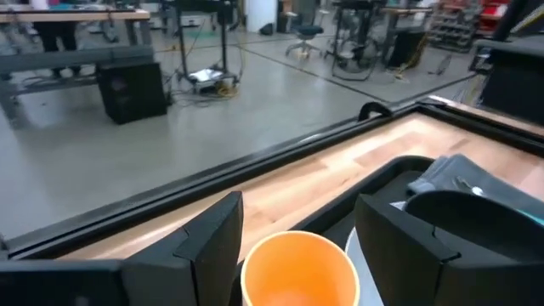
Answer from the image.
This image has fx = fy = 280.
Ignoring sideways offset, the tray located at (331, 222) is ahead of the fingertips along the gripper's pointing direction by 0.218 meters.
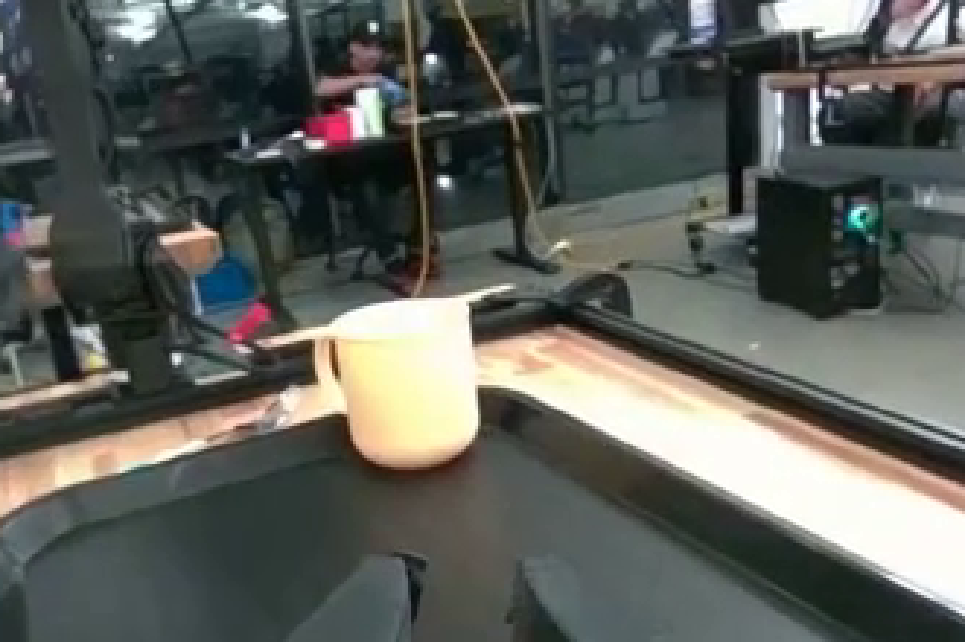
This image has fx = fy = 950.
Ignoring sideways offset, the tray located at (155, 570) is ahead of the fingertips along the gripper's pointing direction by 0.365 meters.
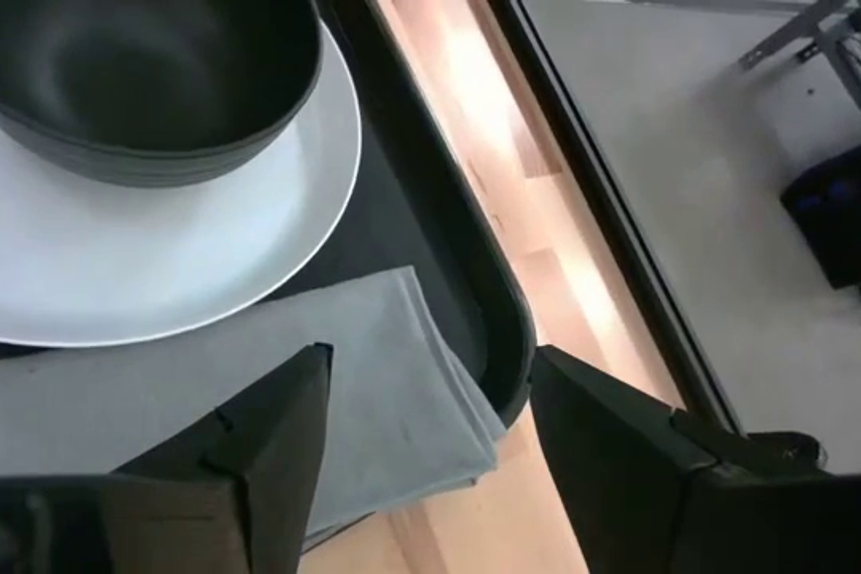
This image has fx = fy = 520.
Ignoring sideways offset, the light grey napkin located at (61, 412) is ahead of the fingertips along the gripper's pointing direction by 0.075 meters.
